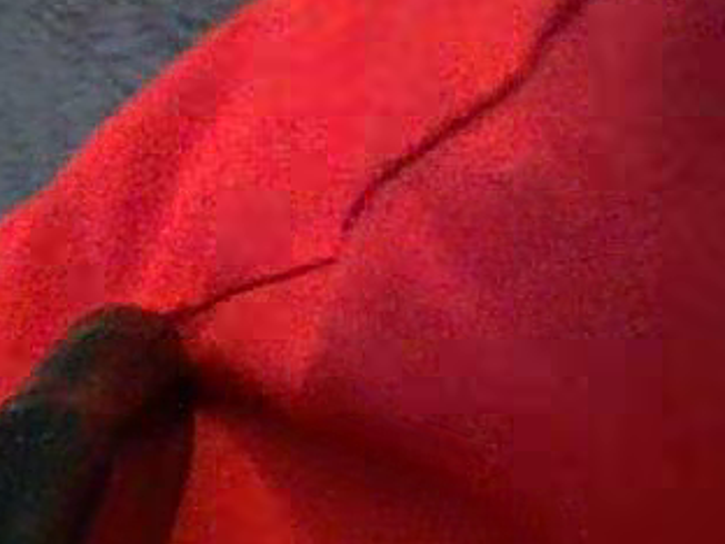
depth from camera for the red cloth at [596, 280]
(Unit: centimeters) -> Maybe 6.2 centimeters.
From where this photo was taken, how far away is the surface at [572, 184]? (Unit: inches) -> That's 2.5 inches.
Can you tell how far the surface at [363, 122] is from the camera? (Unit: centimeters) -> Roughly 8.3 centimeters from the viewpoint.
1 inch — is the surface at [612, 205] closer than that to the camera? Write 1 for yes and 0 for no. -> 0
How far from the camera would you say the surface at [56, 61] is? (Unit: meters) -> Somewhere near 0.144 meters.
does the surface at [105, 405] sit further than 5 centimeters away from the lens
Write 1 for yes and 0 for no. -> 1
